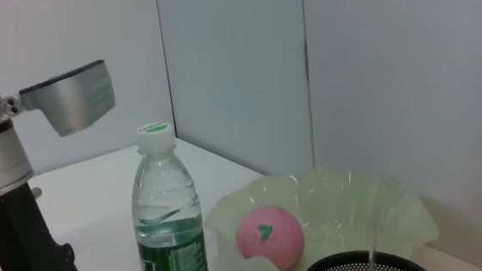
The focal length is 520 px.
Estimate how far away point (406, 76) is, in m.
0.51
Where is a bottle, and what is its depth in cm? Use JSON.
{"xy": [170, 246], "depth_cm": 43.4}
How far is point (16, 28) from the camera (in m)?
0.82
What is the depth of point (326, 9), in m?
0.57
